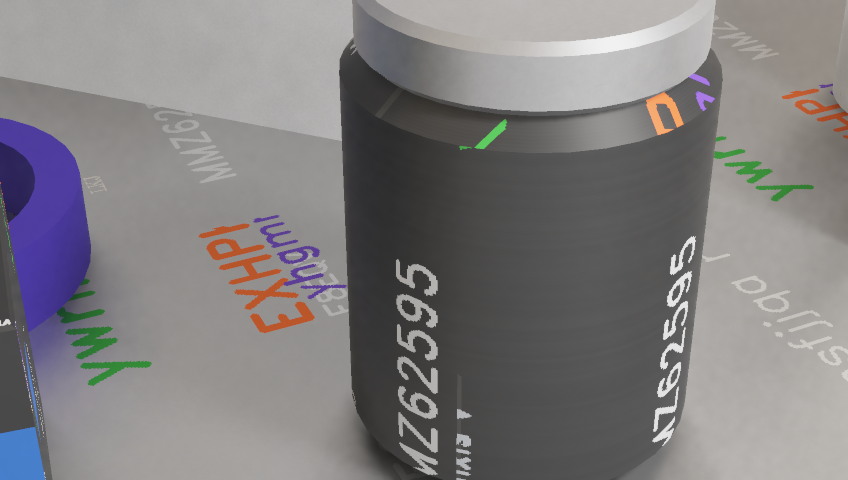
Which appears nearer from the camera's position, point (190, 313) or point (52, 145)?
point (190, 313)

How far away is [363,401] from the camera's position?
322mm

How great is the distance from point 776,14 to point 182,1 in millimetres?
232

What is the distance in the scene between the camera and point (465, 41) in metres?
0.257

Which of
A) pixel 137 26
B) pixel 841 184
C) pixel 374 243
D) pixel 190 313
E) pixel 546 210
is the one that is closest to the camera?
pixel 546 210

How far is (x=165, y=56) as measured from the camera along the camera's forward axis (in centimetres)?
46.7

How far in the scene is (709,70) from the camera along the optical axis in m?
0.285

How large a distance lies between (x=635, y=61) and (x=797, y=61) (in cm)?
26.8

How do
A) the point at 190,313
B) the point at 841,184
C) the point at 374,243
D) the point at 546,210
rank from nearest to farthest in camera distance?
the point at 546,210, the point at 374,243, the point at 190,313, the point at 841,184

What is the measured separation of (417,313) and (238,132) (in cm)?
18.9

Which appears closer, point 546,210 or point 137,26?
point 546,210

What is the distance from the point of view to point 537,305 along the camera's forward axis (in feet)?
0.916

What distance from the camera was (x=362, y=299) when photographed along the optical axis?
12.00 inches

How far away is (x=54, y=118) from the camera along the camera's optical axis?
0.471 meters

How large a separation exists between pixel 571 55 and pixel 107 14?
25.4 cm

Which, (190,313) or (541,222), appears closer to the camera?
(541,222)

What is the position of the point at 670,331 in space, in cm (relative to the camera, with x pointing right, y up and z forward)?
(5.2, -1.9, 29.9)

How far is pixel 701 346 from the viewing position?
361 mm

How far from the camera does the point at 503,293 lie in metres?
0.278

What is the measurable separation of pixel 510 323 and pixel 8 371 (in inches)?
3.81

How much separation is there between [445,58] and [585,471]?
10.0 cm

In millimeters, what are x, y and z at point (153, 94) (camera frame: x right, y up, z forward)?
(-92, 49, 477)

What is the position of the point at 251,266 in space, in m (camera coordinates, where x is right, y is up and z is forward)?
(-0.048, -0.007, 0.394)
